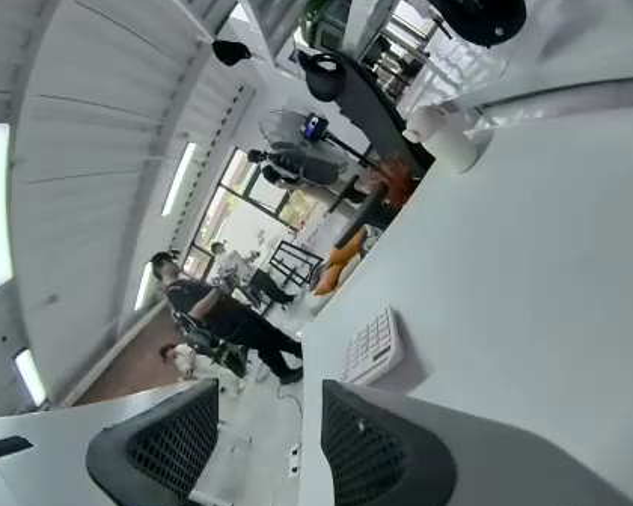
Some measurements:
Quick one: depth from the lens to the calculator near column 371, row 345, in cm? Somewhere near 31.7 centimetres.
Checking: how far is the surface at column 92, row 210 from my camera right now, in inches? Depth: 72.3 inches.
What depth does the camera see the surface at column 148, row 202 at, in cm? 262.2 centimetres, roughly.
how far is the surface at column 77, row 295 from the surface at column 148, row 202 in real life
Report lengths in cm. It comes to 172.7 centimetres.
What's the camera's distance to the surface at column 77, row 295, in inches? Depth: 80.4 inches.
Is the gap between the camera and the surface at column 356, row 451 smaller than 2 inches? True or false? false
